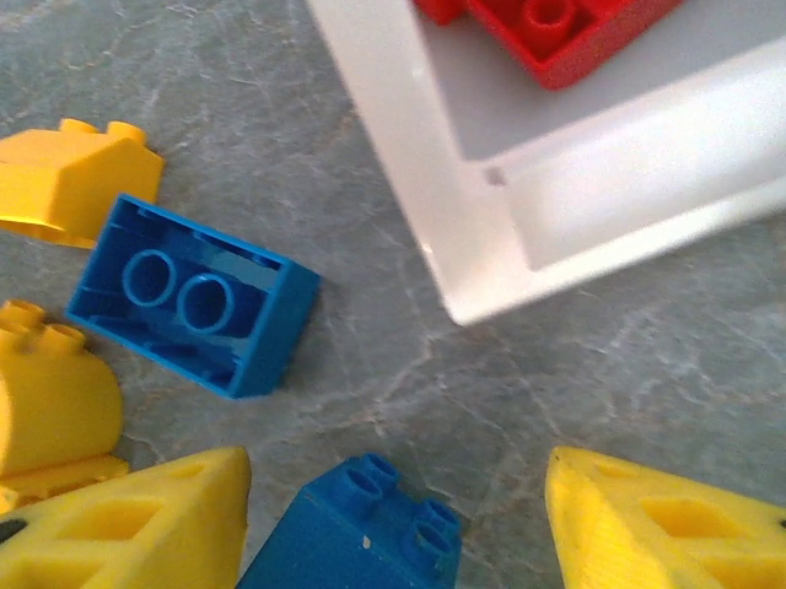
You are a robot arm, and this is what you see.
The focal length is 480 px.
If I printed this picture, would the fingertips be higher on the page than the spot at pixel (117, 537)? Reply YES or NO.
YES.
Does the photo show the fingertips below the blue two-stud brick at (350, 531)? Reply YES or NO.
NO.
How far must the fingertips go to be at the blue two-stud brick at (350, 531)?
1.6 centimeters.
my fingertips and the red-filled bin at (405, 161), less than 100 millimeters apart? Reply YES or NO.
YES.
